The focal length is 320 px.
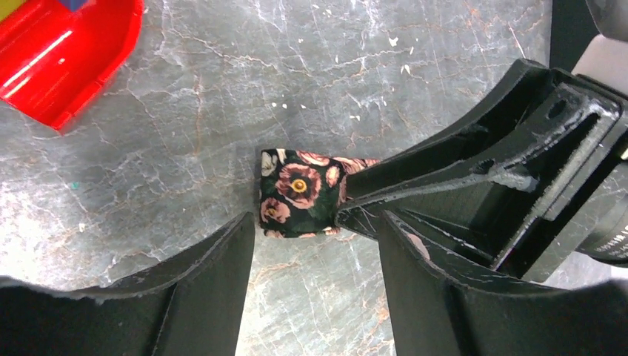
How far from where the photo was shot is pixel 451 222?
6.30 inches

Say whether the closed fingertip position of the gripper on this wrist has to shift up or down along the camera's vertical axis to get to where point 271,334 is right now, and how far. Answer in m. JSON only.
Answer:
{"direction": "down", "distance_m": 0.076}

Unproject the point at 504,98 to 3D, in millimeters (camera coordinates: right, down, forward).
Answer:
(93, -40, 159)

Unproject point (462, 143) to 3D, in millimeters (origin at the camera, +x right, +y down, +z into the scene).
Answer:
(77, -19, 172)

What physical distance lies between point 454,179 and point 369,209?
0.045 metres

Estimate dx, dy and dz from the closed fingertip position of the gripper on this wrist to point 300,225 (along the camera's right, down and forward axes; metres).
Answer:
(-0.007, 0.004, 0.009)

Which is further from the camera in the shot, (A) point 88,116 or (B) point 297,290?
(B) point 297,290

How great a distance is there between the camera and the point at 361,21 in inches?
9.26

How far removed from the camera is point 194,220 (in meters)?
0.168

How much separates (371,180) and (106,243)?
141 millimetres

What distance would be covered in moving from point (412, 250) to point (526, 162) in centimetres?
7.1

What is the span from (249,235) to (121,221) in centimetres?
6.6

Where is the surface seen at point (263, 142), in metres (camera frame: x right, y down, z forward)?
(-0.033, -0.022, 0.190)

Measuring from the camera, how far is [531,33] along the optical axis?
40.4 centimetres

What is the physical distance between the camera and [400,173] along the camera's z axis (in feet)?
0.614

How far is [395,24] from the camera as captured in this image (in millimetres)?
257

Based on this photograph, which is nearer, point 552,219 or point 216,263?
point 216,263

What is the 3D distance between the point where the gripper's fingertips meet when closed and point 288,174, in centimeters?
2.5

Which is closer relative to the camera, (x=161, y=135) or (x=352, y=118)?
(x=161, y=135)

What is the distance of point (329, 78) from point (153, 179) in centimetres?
12.8

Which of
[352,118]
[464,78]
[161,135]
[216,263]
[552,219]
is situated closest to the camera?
[216,263]

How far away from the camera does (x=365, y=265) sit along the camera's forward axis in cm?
23.8

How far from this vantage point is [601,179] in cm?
12.0

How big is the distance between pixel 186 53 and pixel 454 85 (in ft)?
0.798

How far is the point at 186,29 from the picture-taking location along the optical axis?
165mm

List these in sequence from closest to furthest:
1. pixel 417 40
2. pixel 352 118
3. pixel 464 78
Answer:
pixel 352 118
pixel 417 40
pixel 464 78

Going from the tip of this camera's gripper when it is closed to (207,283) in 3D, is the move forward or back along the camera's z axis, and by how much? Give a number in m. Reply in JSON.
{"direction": "back", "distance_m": 0.066}
